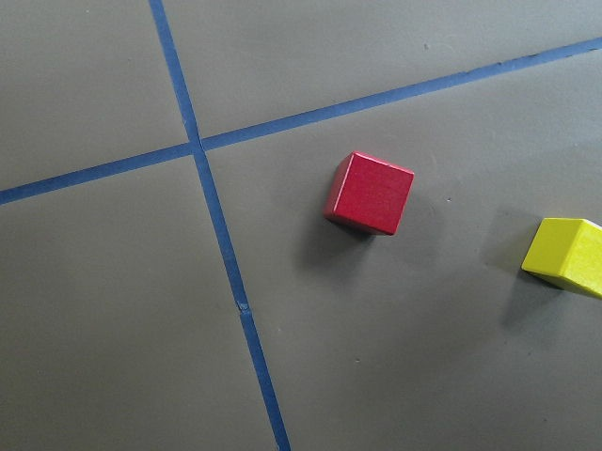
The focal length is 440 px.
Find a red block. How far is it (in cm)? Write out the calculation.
Position in the image: (367, 201)
Opposite edges: (357, 229), (379, 160)
Apparent span = sqrt((379 - 357)^2 + (229 - 160)^2) = 72 px
Real span ≈ 5.2 cm
Distance from the camera = focal length * real span / apparent span = 440 * 5.2 / 72 = 31.8 cm
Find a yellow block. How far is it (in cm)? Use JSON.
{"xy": [565, 251], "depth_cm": 33.3}
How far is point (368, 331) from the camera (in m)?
0.359
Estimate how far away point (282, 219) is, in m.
0.352
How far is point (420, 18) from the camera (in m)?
0.366
